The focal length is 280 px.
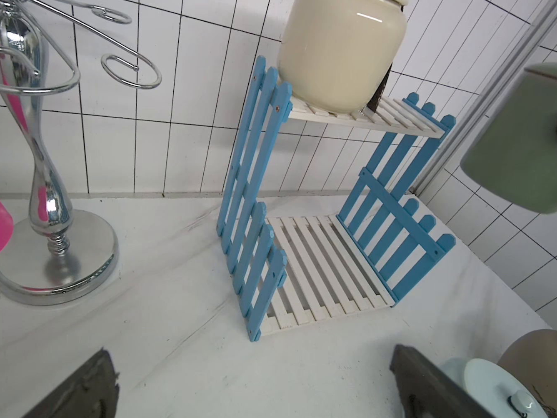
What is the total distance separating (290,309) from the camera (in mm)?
449

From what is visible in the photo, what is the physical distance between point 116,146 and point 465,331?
0.709 m

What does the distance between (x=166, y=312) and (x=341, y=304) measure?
0.923 feet

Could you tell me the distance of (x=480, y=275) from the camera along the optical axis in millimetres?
732

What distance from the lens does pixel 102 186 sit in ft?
1.572

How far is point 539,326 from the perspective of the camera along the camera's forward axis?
2.187 ft

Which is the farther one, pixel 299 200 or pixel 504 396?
pixel 299 200

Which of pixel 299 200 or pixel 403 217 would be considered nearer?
pixel 403 217

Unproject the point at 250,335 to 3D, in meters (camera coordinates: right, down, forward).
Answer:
(-0.041, 0.165, 0.393)

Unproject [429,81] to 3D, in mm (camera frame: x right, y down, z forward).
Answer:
(340, -273, 677)

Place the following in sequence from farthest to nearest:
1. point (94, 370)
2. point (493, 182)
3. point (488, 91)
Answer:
point (488, 91)
point (493, 182)
point (94, 370)

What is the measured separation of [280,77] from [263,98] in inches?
1.20

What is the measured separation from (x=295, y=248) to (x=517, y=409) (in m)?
0.333

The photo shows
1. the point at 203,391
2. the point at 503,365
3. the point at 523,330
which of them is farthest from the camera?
the point at 523,330

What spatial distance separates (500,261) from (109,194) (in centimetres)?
95.6

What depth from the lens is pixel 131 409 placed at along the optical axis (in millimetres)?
289

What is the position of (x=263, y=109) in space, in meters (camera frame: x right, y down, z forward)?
(-0.019, -0.111, 0.330)

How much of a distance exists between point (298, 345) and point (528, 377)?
0.318m

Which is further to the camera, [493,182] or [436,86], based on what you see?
[436,86]

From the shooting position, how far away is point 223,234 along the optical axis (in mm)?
476

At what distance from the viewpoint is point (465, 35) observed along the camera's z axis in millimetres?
631

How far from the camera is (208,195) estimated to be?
0.591 m

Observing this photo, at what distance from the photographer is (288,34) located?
1.011 ft
